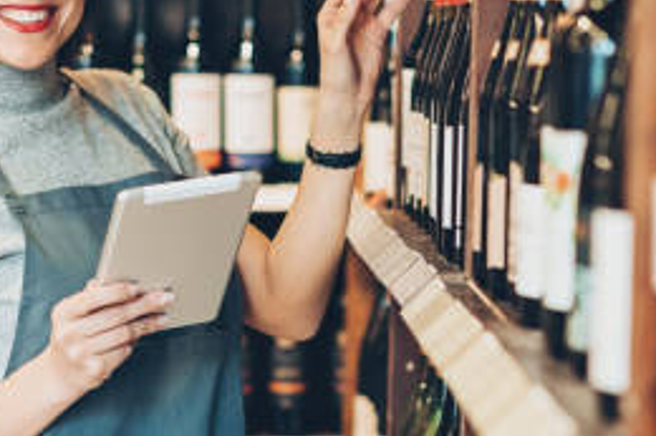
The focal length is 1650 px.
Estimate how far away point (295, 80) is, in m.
3.127
